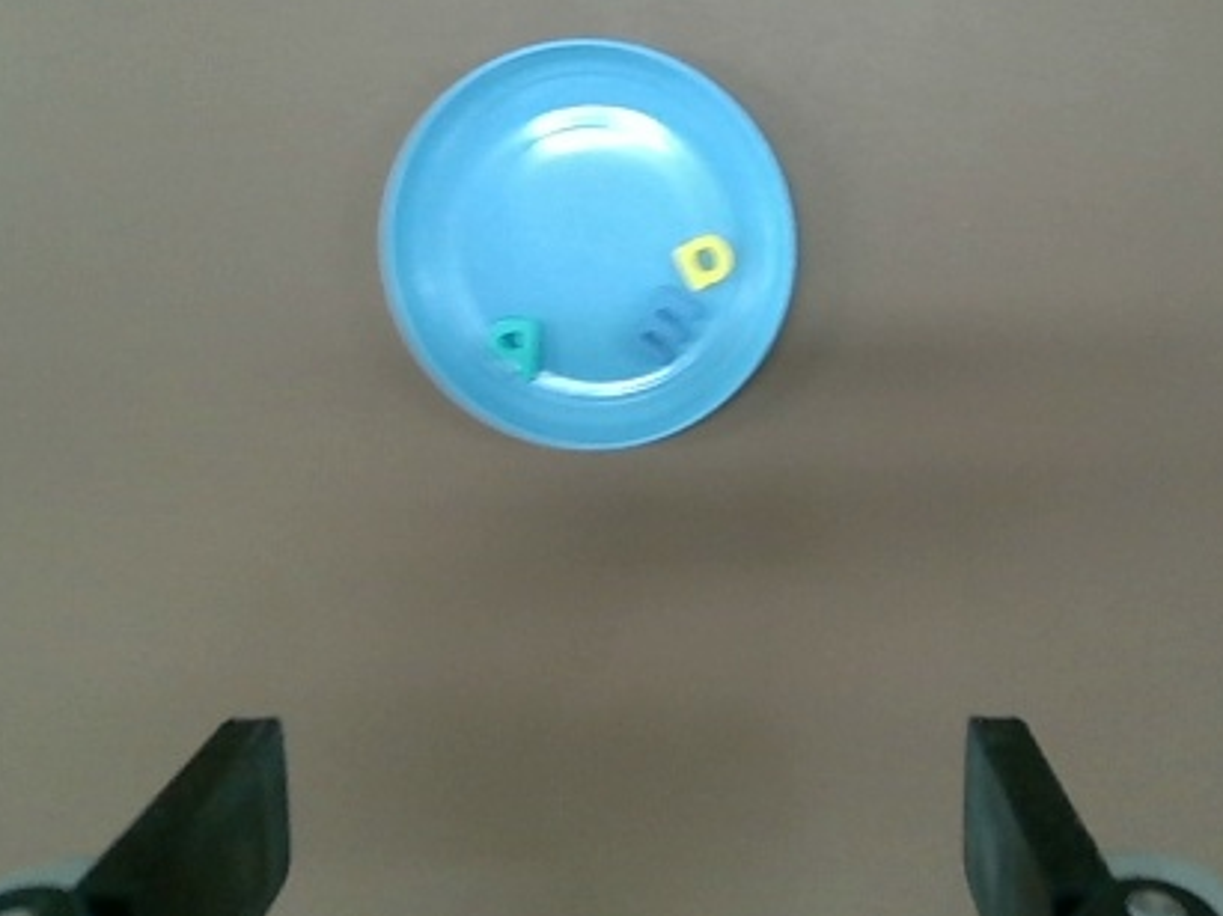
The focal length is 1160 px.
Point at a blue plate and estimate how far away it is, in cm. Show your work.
Position in the image: (590, 242)
Endpoints: (496, 60), (681, 430)
Size in pixels = √((681 - 496)² + (430 - 60)²) = 414 px
Actual size ≈ 19.8 cm
Depth = focal length · actual size / size in pixels = 1160 · 19.8 / 414 = 55.5 cm
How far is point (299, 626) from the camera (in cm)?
61.0
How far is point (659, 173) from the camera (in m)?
0.562
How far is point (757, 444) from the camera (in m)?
0.586
